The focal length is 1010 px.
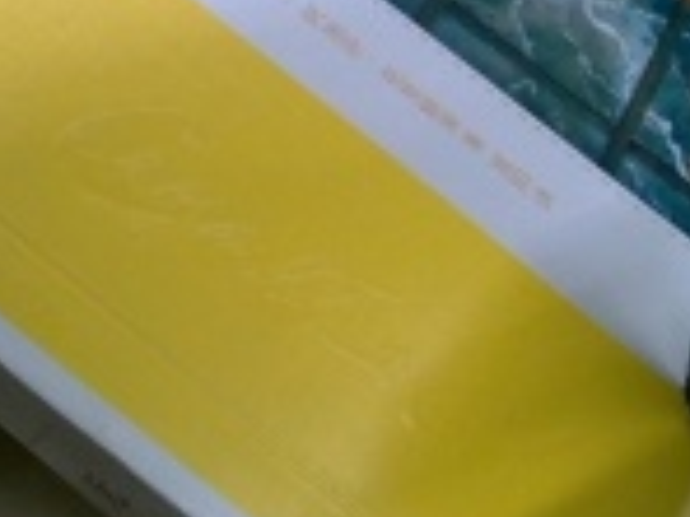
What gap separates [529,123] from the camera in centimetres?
10.3

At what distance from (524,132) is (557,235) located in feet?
0.03

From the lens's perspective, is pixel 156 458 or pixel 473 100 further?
pixel 473 100

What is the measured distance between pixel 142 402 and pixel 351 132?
0.105 feet

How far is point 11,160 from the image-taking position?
79 millimetres

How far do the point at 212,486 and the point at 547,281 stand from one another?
0.121 ft

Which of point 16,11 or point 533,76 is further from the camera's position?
point 533,76

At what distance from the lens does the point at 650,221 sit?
0.345 feet

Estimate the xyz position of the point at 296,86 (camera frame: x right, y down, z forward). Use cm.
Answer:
(-0.5, -1.6, 9.2)

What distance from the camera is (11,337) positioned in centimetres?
7.4

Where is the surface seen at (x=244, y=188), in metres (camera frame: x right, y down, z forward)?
(-0.009, -0.006, 0.086)

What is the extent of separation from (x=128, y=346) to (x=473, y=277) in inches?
1.26

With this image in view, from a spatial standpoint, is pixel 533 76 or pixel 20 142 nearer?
pixel 20 142

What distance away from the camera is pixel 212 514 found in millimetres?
77

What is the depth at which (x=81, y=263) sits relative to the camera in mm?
78

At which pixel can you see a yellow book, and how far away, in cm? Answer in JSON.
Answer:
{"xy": [67, 67], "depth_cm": 8.4}

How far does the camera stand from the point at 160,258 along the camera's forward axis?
8.1 cm

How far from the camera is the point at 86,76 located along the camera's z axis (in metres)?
0.08
